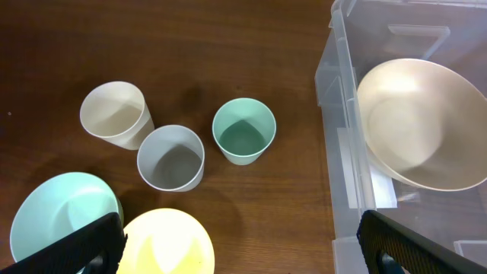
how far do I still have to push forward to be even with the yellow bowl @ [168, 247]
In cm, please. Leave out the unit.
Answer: 15.6
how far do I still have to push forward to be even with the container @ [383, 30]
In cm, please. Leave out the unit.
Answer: 31.7
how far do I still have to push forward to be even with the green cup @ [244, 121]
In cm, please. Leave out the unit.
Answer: 26.6
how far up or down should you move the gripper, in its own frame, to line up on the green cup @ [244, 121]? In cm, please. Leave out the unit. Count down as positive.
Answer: 6.6
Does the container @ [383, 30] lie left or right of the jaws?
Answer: right
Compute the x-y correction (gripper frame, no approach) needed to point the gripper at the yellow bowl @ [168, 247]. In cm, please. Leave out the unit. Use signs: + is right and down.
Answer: (-9.9, 20.0)
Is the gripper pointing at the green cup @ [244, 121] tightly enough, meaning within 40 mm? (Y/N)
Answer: N.
